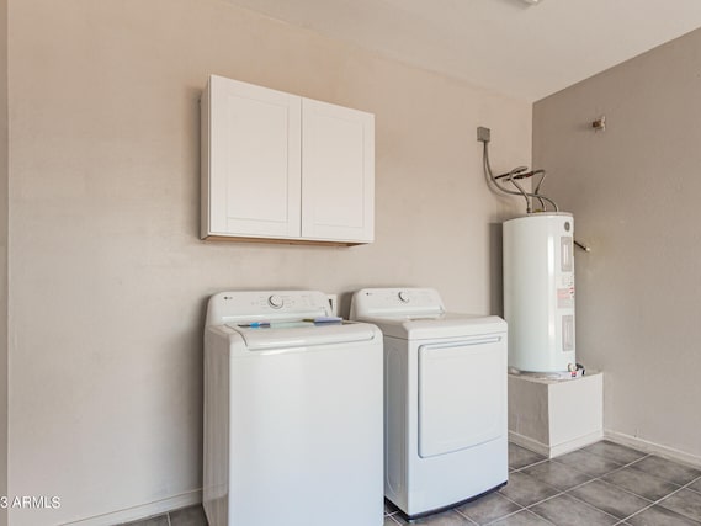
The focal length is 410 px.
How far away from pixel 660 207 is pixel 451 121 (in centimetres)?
146

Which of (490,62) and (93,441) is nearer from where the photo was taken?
(93,441)

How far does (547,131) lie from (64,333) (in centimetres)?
341

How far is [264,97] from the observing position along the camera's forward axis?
1.93 metres

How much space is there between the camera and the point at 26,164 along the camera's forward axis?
1.72 meters

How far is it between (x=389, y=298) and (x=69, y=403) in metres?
1.59

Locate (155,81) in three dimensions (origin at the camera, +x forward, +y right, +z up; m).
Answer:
(1.97, -0.92, 0.86)

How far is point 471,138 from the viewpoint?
9.83ft

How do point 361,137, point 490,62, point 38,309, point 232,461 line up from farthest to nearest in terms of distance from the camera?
point 490,62 → point 361,137 → point 38,309 → point 232,461

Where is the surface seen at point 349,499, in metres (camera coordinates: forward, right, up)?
(1.63, 0.00, -0.95)

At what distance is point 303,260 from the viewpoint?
7.62 feet

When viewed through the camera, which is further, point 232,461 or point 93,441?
point 93,441

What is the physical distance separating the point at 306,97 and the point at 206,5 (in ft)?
2.14

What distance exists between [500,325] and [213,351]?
4.47 feet

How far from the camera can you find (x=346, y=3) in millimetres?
2128

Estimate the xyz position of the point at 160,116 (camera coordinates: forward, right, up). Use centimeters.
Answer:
(198, -90, 70)

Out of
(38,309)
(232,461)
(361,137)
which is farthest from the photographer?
(361,137)

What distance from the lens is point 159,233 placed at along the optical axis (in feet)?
6.44

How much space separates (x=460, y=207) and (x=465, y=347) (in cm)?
134

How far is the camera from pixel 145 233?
1937 millimetres

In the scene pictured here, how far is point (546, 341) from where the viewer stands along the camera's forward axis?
262 cm

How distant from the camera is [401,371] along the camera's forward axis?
1834 mm
